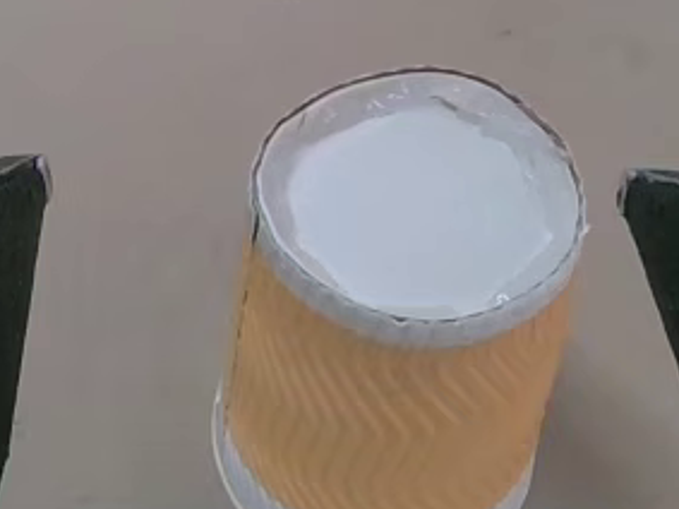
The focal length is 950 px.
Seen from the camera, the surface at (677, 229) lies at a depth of 3.8 inches.
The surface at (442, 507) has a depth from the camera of 7.1 inches.
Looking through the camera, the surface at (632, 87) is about 11.4 inches away.
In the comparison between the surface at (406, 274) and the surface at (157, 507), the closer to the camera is the surface at (406, 274).
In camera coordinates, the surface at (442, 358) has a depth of 5.8 inches.
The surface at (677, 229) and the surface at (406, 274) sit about 2.1 inches from each other.
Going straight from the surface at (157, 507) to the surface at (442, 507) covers 2.4 inches.
